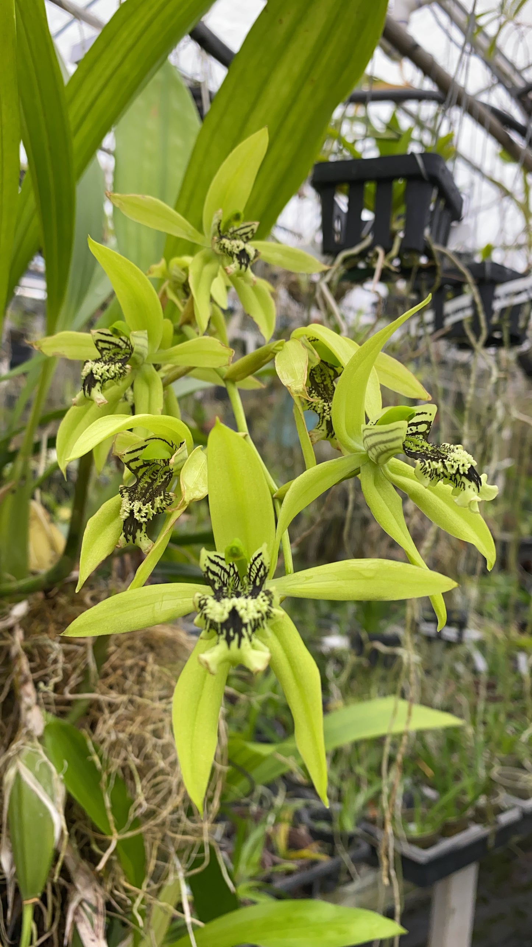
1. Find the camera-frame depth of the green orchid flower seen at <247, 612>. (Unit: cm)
20.4 cm
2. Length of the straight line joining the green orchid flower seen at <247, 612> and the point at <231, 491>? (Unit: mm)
35 mm
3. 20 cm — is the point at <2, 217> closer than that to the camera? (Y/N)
N
